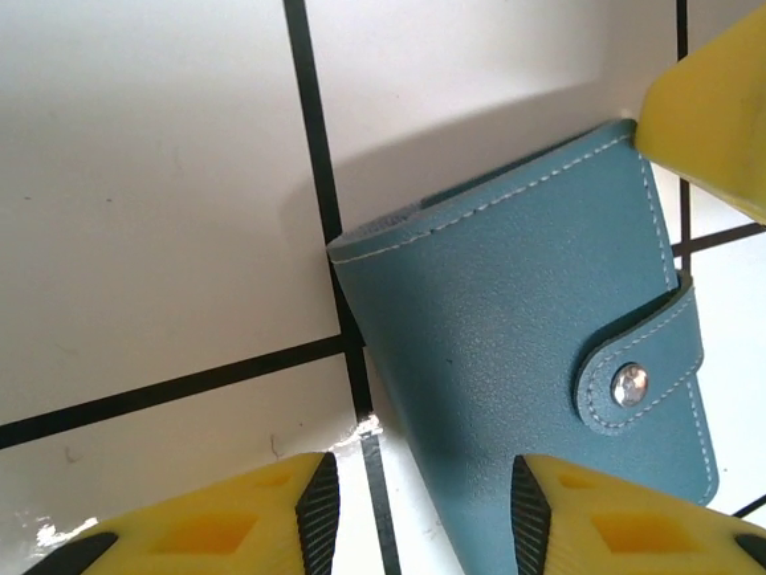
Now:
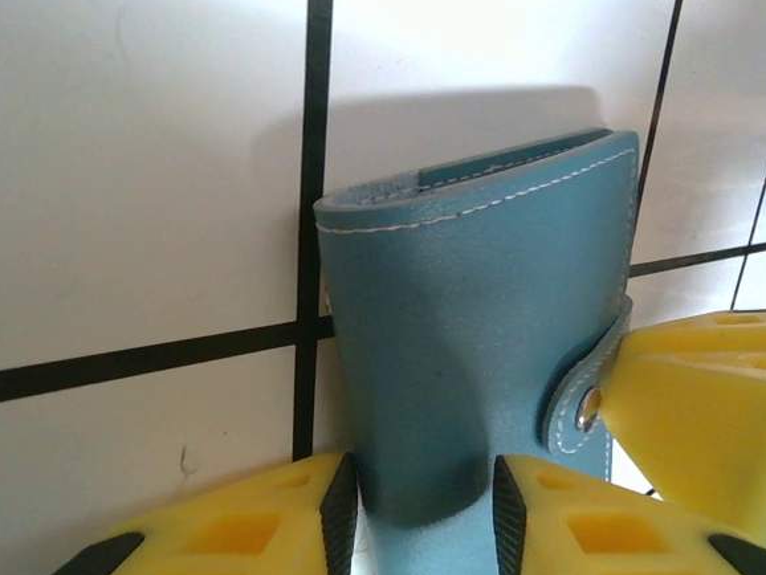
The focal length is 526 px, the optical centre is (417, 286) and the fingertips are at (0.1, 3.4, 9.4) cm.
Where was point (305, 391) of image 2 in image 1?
[361, 387]
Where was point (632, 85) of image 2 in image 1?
[643, 72]
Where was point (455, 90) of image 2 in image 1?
[446, 124]
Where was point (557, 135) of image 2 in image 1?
[565, 136]
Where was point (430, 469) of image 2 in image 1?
[464, 443]
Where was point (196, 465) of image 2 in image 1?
[283, 449]
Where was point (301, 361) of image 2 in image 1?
[352, 364]
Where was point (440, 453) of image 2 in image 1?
[469, 428]
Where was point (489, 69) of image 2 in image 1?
[477, 97]
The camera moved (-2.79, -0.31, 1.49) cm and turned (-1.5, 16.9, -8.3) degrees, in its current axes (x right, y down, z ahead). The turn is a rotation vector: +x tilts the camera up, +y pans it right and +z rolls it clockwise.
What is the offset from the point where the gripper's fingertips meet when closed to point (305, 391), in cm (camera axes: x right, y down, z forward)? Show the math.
Same point in image 1: (361, 387)
Lens distortion: small
Corrected for the turn = (361, 387) rotated by (1.5, -16.9, 8.3) degrees = (180, 359)
Shift in x = 180 - 305 = -125 px
Pixels from centre = 180 - 417 = -237 px
Depth = (focal length * move right - pixels from centre * move ahead) / shift = (526 * (-2.79) - (-237) * 1.49) / (-125) = (-1467.54 - (-353.13)) / (-125) = -1114.41 / (-125) = 8.9 cm
Right of the camera = (x - centre x) * depth / focal length = (305 - 417) * 8.9 / 526 = -1.9 cm
Down from the camera = (y - centre y) * depth / focal length = (391 - 286) * 8.9 / 526 = 1.8 cm
From the fingertips = (right, down, depth) - fingertips = (-1.9, 1.8, 8.9) - (0.1, 3.4, 9.4) = (-2.0, -1.6, -0.5) cm
Between the fingers? maybe
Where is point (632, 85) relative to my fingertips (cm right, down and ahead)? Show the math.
Same point in image 1: (643, 72)
Lens distortion: small
Corrected for the turn = (643, 72) rotated by (1.5, -16.9, 8.3) degrees = (504, 96)
Shift in x = 504 - 632 = -128 px
Pixels from centre = 504 - 417 = 87 px
Depth = (focal length * move right - pixels from centre * move ahead) / shift = (526 * (-2.79) - 87 * 1.49) / (-128) = (-1467.54 - 129.63) / (-128) = -1597.17 / (-128) = 12.5 cm
Right of the camera = (x - centre x) * depth / focal length = (632 - 417) * 12.5 / 526 = 5.1 cm
Down from the camera = (y - centre y) * depth / focal length = (85 - 286) * 12.5 / 526 = -4.8 cm
From the fingertips = (right, down, depth) - fingertips = (5.1, -4.8, 12.5) - (0.1, 3.4, 9.4) = (5.0, -8.2, 3.1) cm
Between the fingers? no
